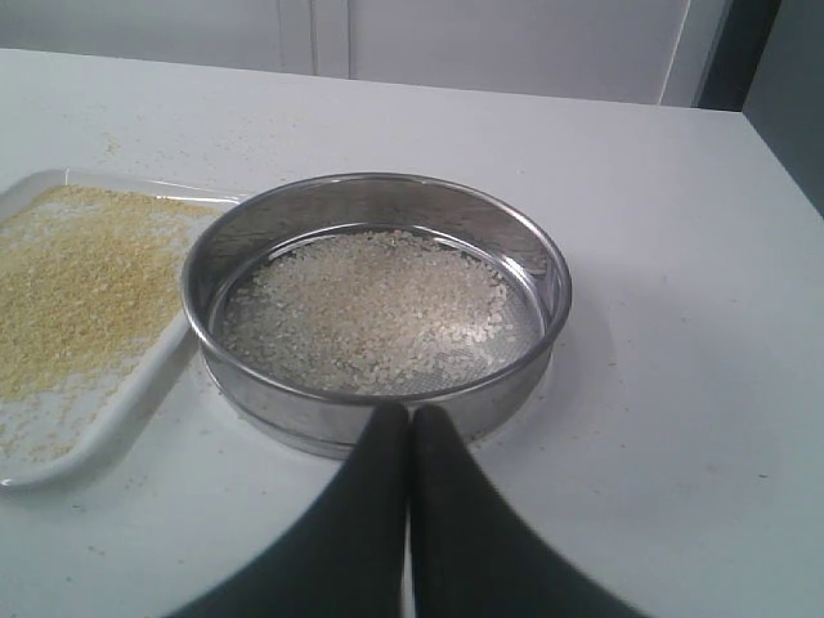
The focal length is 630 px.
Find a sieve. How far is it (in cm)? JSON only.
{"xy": [524, 269], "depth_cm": 39.6}
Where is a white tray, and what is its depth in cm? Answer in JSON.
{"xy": [142, 392], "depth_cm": 32.9}
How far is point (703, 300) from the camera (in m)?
0.416
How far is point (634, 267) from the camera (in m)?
0.445
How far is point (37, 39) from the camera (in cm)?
105.2
